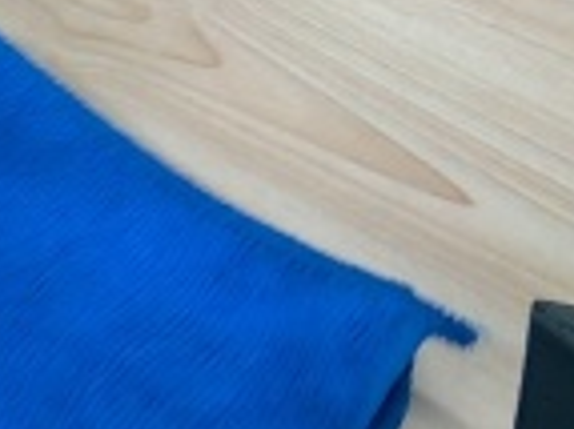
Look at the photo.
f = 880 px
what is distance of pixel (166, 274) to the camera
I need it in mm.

188 mm

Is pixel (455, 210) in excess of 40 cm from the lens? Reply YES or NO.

NO

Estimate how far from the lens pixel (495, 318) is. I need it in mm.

191 mm

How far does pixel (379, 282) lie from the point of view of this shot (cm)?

17.9 cm

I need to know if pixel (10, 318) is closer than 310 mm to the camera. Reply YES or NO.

YES

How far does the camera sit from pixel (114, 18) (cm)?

23.6 cm

